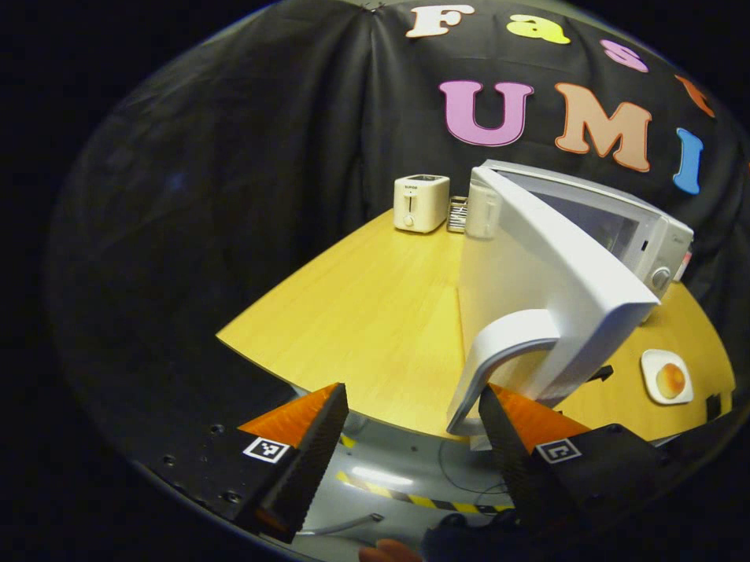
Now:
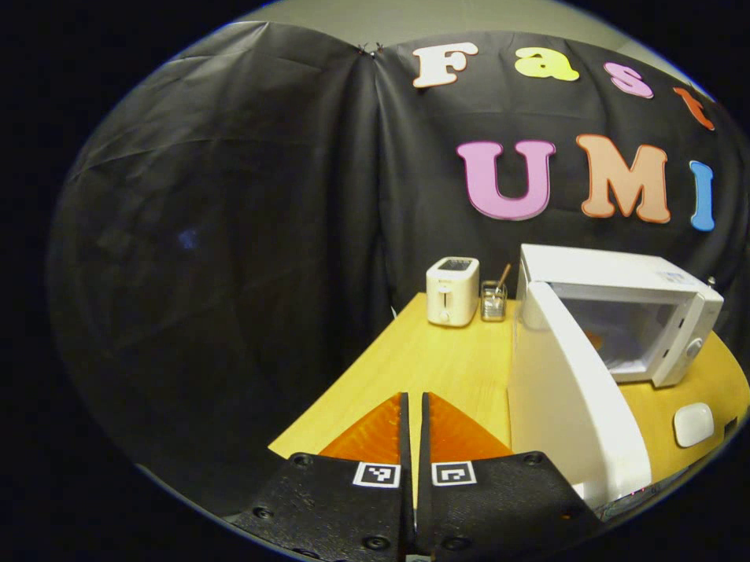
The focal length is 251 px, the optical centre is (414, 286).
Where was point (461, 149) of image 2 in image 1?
[443, 86]
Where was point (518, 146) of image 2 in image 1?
[497, 86]
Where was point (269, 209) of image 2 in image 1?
[256, 128]
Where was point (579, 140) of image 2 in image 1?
[558, 86]
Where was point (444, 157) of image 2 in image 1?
[427, 94]
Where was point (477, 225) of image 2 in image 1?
[453, 151]
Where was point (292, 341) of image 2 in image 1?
[265, 247]
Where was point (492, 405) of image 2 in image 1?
[440, 299]
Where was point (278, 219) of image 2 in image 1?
[263, 136]
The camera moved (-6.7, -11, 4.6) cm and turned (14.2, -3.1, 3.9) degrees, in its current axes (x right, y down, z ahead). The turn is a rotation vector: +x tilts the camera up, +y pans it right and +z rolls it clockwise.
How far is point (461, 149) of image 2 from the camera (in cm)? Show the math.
Match in image 1: (443, 86)
Lens distortion: too large to triangulate
Depth ~ 69.6 cm
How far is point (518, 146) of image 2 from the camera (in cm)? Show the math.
Match in image 1: (497, 86)
Lens distortion: too large to triangulate
Depth ~ 61.9 cm
